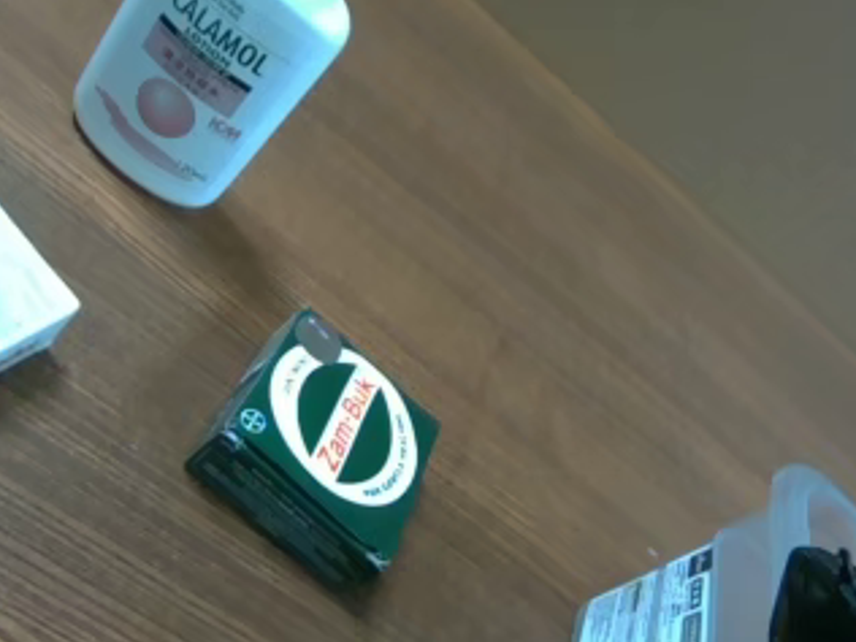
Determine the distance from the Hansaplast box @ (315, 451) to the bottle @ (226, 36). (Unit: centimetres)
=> Close to 12 cm.
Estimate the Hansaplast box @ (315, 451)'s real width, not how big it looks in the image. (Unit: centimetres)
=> Approximately 6 cm.
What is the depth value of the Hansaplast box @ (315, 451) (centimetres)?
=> I'd say 25 cm.
